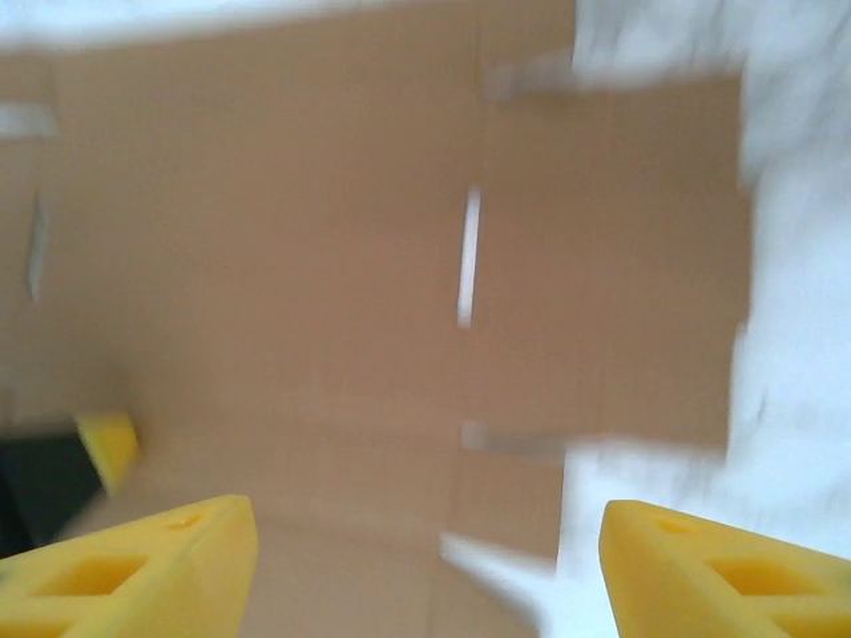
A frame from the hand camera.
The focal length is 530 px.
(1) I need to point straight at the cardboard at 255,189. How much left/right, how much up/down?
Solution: 93 mm left / 21 mm up
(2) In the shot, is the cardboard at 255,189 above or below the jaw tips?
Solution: above
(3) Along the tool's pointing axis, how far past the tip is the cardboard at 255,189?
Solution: around 211 mm
